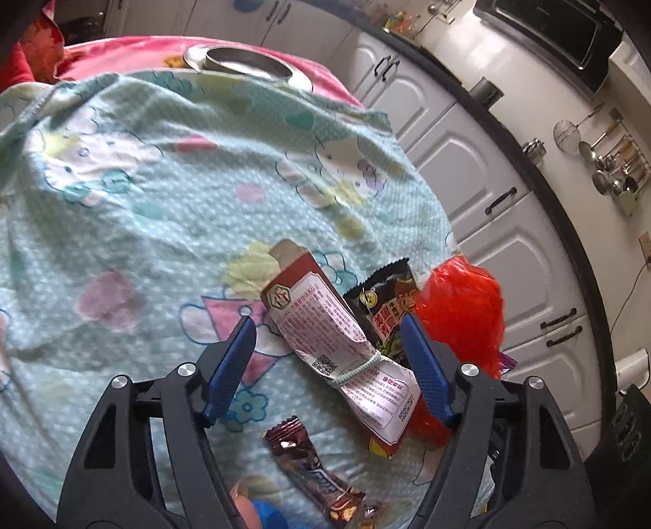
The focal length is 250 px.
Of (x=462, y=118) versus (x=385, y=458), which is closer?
(x=385, y=458)

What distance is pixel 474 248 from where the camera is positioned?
690 millimetres

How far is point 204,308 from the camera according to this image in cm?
11.7

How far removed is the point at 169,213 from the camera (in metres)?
0.128

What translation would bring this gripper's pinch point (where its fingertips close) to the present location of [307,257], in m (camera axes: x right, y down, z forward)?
(-0.009, -0.036, 0.003)

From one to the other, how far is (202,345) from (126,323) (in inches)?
1.59

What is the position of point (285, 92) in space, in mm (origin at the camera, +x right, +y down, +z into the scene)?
(-41, -171, 213)

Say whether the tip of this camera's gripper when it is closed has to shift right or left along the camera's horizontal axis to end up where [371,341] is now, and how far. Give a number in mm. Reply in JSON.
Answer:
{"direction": "right", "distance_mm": 30}

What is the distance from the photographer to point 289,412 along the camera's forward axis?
0.114 meters

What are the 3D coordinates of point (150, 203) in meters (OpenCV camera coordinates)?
(-0.104, -0.033, 0.121)

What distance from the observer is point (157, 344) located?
0.093m

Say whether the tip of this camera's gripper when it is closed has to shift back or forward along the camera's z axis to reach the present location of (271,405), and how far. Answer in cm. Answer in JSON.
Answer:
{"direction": "back", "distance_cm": 1.9}

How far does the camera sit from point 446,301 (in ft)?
0.415

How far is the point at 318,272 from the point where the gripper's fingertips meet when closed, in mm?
28

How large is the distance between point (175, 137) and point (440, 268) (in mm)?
205

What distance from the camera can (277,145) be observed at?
210 mm

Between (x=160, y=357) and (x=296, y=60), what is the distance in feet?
1.703

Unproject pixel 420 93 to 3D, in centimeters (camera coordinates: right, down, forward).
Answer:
(36.2, -62.9, 75.1)

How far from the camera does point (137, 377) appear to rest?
0.081 metres

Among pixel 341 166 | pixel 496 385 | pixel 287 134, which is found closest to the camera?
pixel 496 385

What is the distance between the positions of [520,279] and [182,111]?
32.38 inches

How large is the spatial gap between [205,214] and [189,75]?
0.161 meters

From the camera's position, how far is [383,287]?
158 millimetres

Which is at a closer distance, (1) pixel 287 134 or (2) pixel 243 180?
(2) pixel 243 180

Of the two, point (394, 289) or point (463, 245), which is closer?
point (394, 289)

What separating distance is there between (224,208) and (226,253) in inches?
1.33

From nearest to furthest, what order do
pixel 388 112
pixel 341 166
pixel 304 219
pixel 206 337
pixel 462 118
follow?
1. pixel 206 337
2. pixel 304 219
3. pixel 341 166
4. pixel 462 118
5. pixel 388 112
